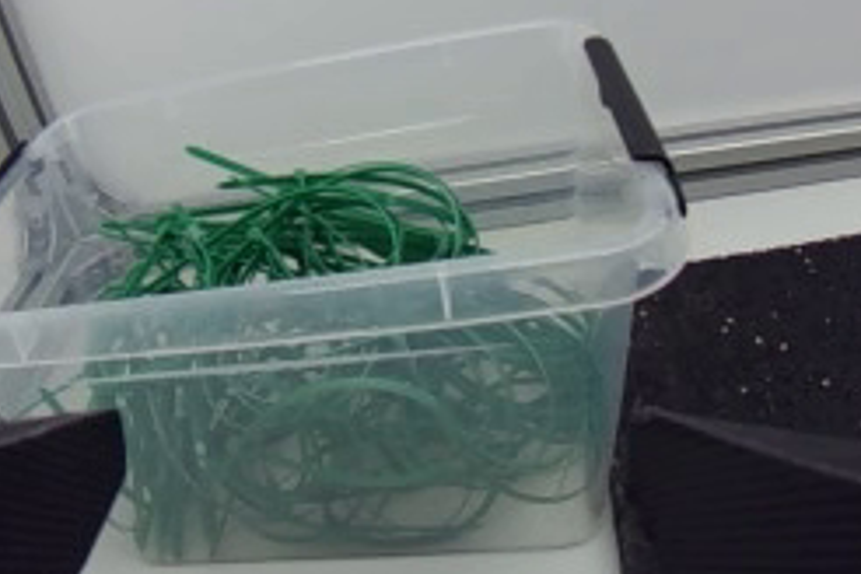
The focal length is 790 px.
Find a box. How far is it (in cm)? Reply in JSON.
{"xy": [362, 411], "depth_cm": 26.7}
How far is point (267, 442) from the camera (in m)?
0.284
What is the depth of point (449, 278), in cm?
21.6
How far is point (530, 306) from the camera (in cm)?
21.6
